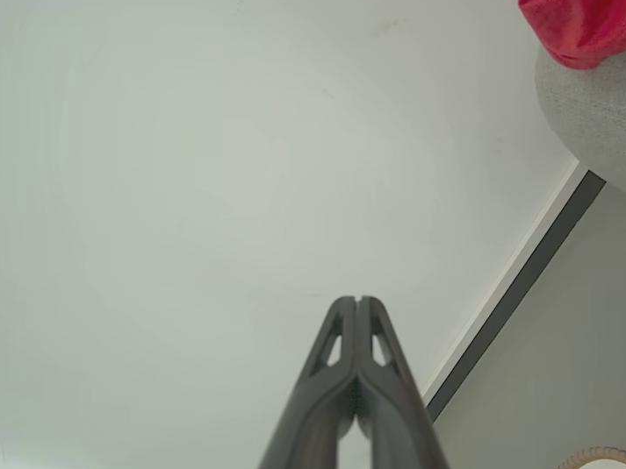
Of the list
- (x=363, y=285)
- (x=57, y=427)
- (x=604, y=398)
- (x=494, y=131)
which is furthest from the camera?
(x=57, y=427)

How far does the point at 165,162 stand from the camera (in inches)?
26.12

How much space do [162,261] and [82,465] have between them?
0.59m

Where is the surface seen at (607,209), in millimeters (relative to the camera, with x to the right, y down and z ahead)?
(467, -42, 645)

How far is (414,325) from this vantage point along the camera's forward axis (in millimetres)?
785

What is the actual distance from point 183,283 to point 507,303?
576 mm

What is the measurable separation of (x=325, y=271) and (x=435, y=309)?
8.66 inches

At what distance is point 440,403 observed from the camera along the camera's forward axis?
2.826 ft

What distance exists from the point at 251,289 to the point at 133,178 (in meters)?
0.25

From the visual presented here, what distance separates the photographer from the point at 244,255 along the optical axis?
28.60 inches

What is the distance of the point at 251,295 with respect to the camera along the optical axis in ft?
2.49

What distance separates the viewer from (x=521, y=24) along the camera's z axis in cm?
57.3

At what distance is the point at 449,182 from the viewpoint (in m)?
0.67

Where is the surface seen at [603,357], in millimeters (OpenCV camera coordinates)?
(411, 172, 553)

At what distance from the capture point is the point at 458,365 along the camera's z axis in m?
0.82

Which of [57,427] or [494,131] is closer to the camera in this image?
[494,131]

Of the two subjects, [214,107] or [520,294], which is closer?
[214,107]

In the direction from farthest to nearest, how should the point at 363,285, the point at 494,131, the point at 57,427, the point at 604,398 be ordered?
the point at 57,427 > the point at 363,285 > the point at 494,131 > the point at 604,398

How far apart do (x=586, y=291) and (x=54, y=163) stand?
814 mm

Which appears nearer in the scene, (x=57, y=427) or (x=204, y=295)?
(x=204, y=295)

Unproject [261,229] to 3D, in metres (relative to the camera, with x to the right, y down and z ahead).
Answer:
(-0.082, -0.007, 0.707)

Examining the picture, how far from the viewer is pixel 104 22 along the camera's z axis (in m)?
0.59

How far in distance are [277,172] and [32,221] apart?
14.99 inches
